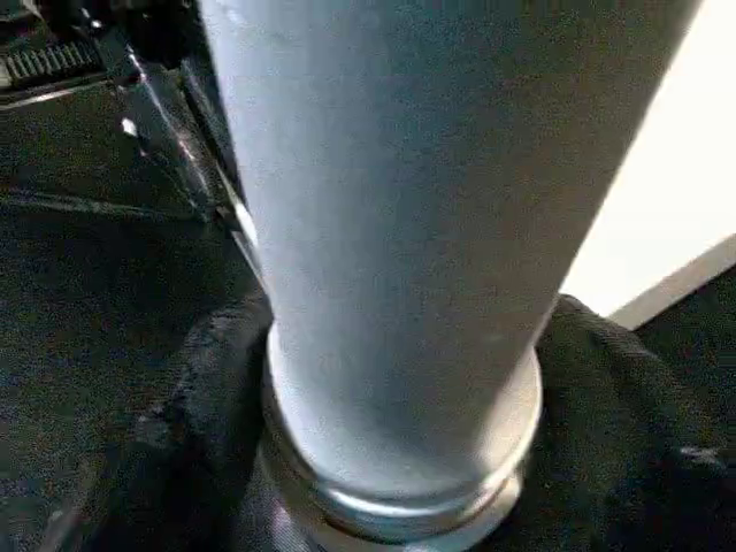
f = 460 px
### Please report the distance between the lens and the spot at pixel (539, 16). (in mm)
~32 mm.

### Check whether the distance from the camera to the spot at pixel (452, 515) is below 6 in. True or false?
True.

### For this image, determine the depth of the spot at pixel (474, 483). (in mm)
~74 mm.

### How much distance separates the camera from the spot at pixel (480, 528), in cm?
~7.5 cm.

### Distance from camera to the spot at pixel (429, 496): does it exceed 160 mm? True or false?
False.

